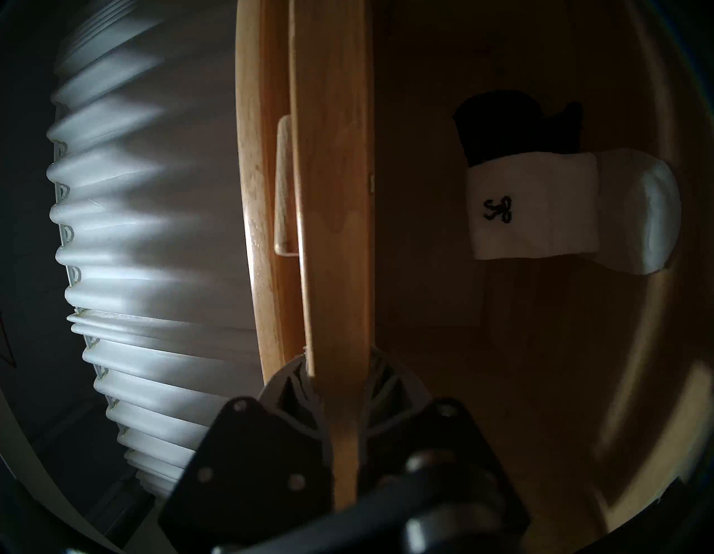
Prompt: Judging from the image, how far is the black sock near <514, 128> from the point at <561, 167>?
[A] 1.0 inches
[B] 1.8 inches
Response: B

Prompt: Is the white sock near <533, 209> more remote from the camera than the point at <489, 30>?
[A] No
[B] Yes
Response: A

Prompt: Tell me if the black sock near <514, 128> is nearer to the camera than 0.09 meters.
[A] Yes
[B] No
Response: B

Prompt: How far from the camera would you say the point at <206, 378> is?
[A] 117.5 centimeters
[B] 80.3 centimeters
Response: A

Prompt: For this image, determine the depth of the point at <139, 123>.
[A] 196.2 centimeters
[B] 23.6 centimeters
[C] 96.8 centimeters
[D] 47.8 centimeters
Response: C

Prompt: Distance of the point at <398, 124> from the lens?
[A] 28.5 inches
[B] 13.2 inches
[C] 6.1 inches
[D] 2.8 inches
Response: B

